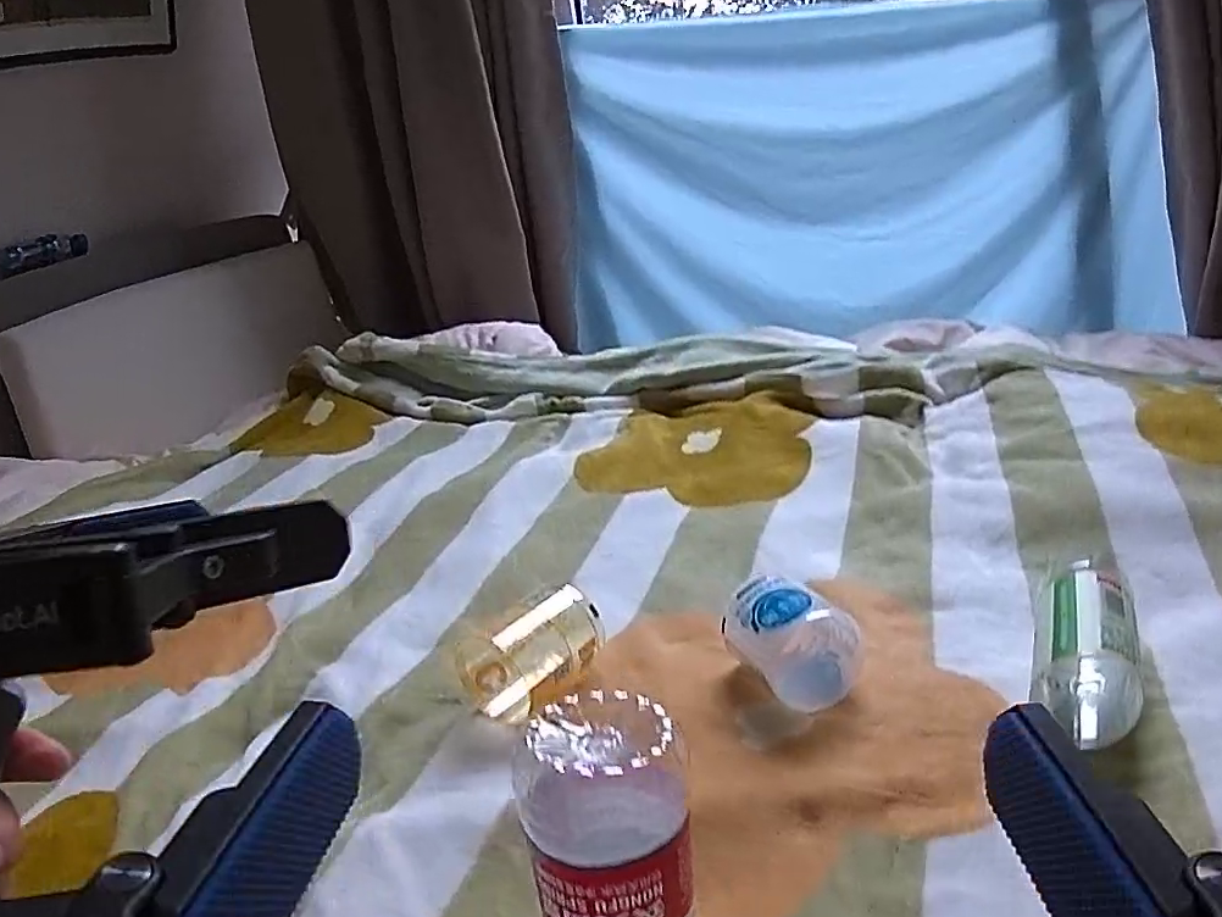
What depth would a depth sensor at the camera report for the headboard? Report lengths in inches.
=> 37.6 inches.
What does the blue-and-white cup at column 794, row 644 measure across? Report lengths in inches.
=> 2.3 inches.
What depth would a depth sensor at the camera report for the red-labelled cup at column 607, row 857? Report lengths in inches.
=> 9.0 inches.
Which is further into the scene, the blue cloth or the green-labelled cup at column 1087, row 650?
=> The blue cloth.
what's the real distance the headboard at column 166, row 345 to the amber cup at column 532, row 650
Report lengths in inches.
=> 36.8 inches.
